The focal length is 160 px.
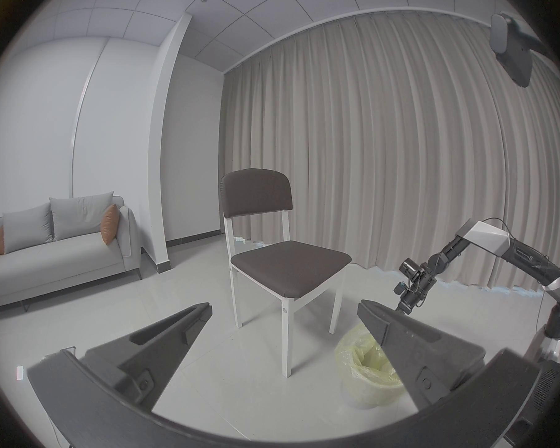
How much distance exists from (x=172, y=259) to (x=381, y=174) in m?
2.267

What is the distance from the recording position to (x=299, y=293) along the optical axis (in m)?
0.408

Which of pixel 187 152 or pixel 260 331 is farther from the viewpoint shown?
pixel 187 152

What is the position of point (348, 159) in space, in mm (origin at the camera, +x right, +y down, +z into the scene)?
(643, -609, 1389)

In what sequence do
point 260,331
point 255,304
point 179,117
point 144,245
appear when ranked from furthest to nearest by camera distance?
point 179,117 > point 144,245 > point 255,304 > point 260,331

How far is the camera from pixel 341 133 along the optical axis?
138.7 centimetres

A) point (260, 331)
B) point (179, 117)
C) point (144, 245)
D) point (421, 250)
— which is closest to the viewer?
point (260, 331)

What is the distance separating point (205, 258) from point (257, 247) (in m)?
0.679

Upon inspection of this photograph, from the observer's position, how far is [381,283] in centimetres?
113.8

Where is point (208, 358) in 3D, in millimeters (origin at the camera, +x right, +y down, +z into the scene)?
(-321, 600, 549)

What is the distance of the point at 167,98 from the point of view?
1.548 metres

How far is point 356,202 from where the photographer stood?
1.401 meters

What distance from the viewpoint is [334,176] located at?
145.2cm

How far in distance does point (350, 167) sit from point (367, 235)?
0.643 m

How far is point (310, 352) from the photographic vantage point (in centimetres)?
60.9

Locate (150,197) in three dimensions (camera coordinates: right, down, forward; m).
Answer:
(-1.107, -0.228, 1.132)

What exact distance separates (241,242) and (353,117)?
81.66 inches

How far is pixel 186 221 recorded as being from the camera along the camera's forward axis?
6.965ft

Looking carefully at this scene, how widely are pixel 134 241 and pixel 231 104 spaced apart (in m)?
2.363

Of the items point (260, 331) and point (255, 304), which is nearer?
point (260, 331)

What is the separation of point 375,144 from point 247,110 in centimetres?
176.4

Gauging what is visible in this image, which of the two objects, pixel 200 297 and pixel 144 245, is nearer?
pixel 200 297

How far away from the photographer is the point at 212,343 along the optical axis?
63.3cm
